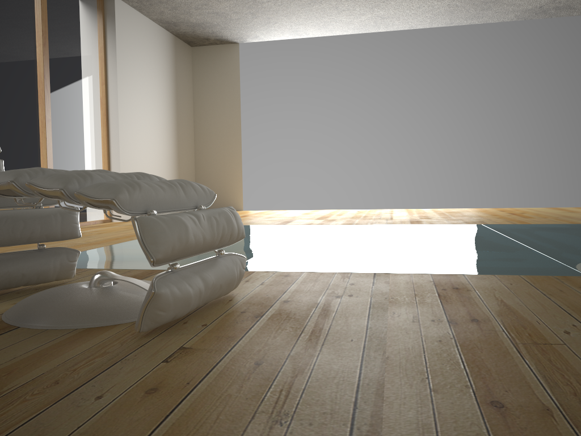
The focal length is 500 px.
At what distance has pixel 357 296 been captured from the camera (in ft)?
5.41

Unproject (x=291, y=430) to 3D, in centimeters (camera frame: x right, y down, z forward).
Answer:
(0, 34, 76)

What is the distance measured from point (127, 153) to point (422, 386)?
5.25 m

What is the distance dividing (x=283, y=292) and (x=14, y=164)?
11.1 ft

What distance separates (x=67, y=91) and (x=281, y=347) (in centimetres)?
451

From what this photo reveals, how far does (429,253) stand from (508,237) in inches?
37.2

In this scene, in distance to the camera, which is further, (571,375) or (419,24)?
(419,24)

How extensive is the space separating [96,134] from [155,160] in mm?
1077

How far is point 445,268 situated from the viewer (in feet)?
7.06

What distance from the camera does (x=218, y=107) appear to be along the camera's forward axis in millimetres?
7447

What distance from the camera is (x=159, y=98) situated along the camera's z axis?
21.1 feet

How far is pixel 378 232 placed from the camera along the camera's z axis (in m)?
3.76

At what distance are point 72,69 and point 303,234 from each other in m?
2.99

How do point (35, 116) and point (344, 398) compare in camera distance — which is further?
point (35, 116)

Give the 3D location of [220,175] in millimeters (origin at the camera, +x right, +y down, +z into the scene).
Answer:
(-1034, -413, 7480)

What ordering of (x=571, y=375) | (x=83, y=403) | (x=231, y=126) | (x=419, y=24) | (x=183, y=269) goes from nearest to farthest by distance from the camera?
(x=83, y=403) → (x=571, y=375) → (x=183, y=269) → (x=419, y=24) → (x=231, y=126)

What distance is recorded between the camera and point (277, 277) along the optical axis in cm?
201

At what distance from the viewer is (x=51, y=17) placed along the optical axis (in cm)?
466

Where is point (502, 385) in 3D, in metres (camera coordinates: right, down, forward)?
(0.39, 0.33, 0.91)

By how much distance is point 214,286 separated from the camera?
149 cm

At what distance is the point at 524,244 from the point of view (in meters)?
2.87

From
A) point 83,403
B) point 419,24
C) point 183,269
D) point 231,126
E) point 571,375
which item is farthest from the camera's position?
point 231,126
